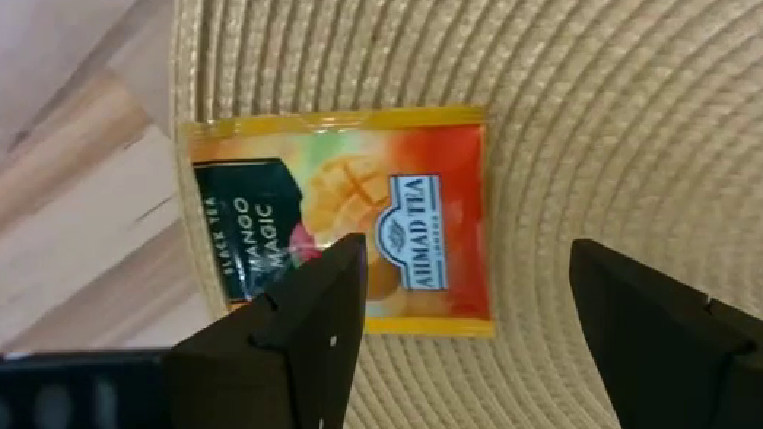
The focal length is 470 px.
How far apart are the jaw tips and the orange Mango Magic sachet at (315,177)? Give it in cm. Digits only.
5.0
